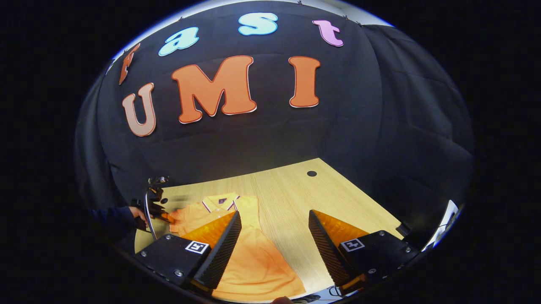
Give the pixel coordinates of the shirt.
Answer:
(254, 261)

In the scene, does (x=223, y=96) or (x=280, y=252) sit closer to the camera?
(x=280, y=252)

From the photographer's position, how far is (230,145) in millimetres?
638

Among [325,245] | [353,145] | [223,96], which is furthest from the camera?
[353,145]

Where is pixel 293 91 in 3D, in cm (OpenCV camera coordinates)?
(10.2, -33.3, 55.0)

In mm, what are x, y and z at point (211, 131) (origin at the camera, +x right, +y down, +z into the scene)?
(-279, -124, 576)

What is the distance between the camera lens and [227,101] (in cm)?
51.2

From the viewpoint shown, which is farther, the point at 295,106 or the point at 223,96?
the point at 295,106

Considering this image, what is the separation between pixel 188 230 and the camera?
0.374 m

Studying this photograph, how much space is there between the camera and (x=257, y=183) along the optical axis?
677mm

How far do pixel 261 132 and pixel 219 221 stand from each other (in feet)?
1.844

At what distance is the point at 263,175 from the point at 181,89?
0.649 metres

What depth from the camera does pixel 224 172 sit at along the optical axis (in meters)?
0.721

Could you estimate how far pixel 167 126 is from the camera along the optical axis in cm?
49.6

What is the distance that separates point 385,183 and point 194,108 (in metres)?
1.095

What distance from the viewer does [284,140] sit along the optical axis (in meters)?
0.698

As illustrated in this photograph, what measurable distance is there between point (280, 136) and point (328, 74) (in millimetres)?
455

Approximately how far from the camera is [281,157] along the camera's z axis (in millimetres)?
759
